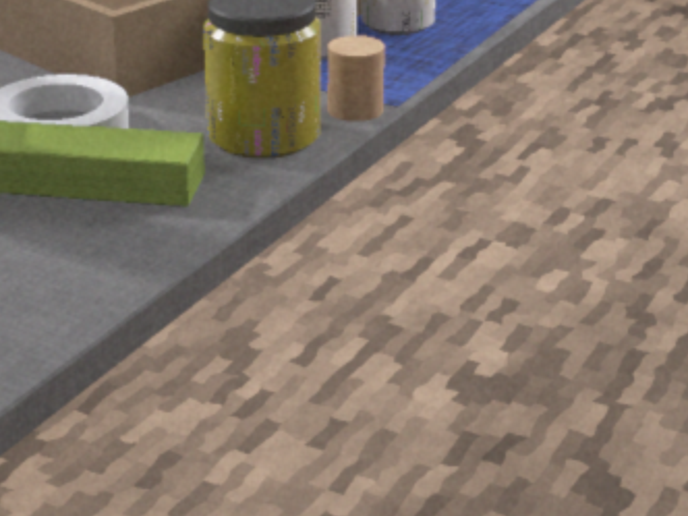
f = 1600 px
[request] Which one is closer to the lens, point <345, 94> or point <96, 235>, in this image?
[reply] Point <96, 235>.
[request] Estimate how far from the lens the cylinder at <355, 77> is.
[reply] Around 1.28 m.
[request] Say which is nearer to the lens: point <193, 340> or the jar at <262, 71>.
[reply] The jar at <262, 71>.
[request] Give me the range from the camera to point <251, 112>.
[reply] Around 1.21 m.
